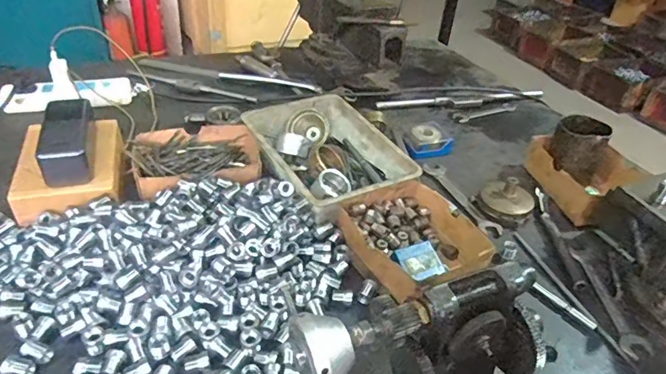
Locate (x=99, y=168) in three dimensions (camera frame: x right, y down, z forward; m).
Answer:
(-0.303, -0.024, 0.633)

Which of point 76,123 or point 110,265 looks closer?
point 110,265

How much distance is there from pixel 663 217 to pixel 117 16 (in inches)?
90.34

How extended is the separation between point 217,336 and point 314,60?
738 mm

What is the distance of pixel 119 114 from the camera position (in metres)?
0.837

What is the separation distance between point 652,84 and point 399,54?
2.045m

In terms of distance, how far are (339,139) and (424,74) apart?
1.409 ft

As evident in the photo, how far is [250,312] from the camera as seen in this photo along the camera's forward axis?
20.57 inches

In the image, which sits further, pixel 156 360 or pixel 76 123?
pixel 76 123

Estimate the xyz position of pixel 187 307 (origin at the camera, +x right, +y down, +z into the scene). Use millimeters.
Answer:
(-155, 128, 519)

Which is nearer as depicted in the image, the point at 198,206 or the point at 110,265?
the point at 110,265

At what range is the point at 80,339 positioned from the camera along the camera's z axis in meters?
0.484

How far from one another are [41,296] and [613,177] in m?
0.805

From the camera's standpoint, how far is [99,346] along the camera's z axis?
0.477 metres

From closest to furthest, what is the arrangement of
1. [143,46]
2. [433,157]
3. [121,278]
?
1. [121,278]
2. [433,157]
3. [143,46]

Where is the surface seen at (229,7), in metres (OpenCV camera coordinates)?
(-0.458, -0.799, 2.170)

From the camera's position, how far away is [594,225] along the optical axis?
69.5 centimetres

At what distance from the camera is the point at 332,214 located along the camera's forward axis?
63.7cm

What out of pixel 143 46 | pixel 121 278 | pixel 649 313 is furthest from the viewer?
pixel 143 46

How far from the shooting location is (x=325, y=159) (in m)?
0.728

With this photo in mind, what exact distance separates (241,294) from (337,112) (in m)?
0.383

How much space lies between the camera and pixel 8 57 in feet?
6.348

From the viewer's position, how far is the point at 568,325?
56.7 cm
